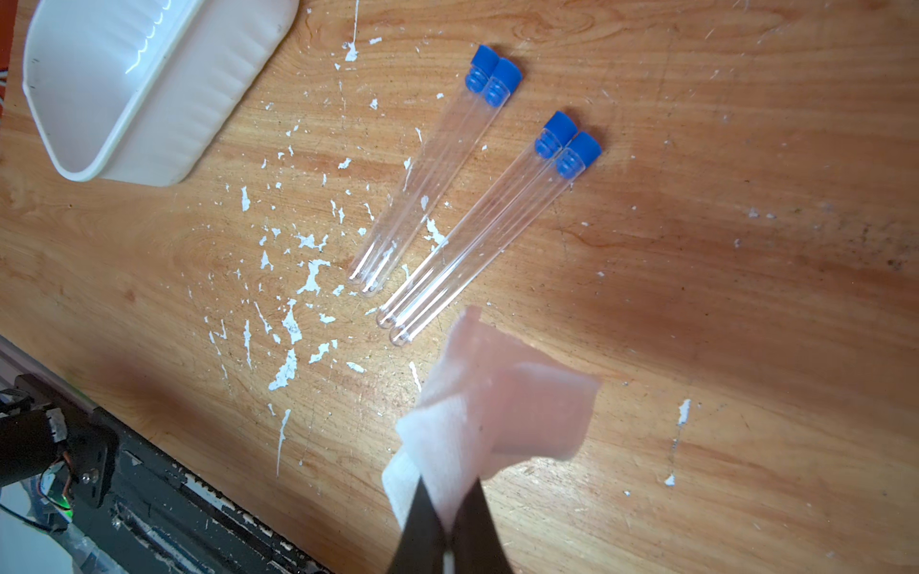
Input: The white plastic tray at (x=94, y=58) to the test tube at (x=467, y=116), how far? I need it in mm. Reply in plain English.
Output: A string stretched from the white plastic tray at (x=94, y=58) to the test tube at (x=467, y=116) would measure 369 millimetres.
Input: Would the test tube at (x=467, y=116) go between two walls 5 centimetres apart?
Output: yes
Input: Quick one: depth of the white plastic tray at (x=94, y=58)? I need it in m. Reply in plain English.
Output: Measured from the camera, the white plastic tray at (x=94, y=58) is 0.300 metres away.
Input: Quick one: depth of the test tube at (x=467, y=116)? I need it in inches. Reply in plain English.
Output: The camera is separated from the test tube at (x=467, y=116) by 8.1 inches.
